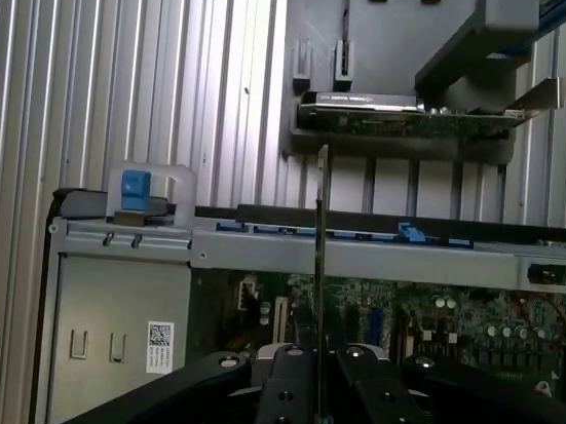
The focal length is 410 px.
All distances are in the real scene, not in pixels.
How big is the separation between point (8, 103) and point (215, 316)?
28.5 cm

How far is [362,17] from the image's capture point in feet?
1.170

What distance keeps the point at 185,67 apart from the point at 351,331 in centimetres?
27.6

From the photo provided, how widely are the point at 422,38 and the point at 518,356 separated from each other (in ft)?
0.934

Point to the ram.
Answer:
(323, 252)

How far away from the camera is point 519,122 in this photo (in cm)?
28.5

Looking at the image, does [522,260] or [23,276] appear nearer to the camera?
[522,260]

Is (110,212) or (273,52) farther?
(273,52)

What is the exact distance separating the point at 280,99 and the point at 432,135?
0.135m

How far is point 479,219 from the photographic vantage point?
14.17 inches

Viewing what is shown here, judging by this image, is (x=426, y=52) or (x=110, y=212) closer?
(x=110, y=212)

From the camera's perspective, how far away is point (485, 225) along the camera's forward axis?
345 mm

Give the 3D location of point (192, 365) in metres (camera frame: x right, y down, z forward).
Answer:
(-0.022, 0.038, 0.100)

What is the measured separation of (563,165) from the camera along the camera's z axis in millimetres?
360

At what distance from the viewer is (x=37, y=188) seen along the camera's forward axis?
36.5 cm

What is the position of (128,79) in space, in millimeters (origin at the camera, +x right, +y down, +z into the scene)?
(-141, -121, 366)

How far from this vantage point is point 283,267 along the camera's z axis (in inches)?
7.65

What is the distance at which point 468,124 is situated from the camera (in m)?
0.296
